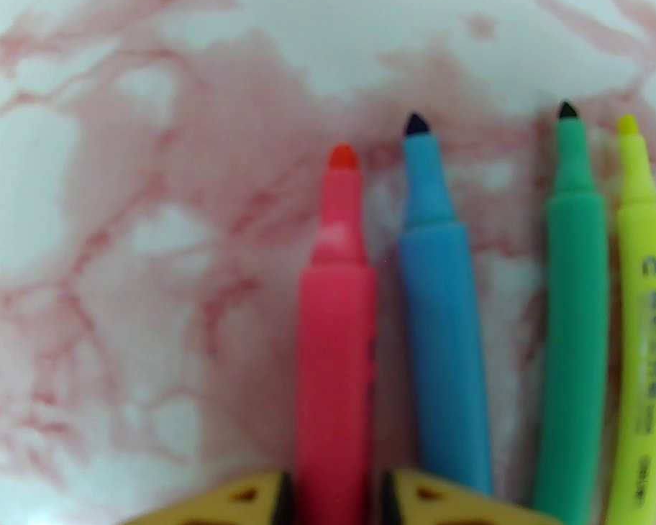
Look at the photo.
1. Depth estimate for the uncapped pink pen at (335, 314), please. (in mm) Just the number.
87
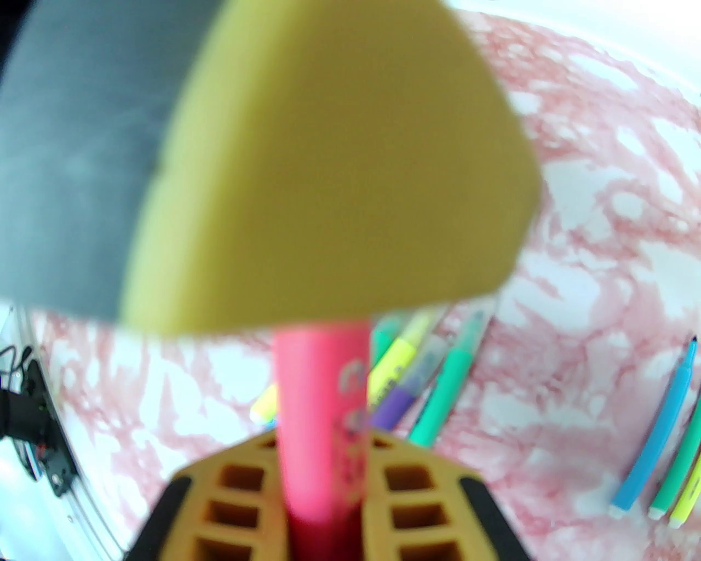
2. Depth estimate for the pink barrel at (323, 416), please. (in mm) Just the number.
49
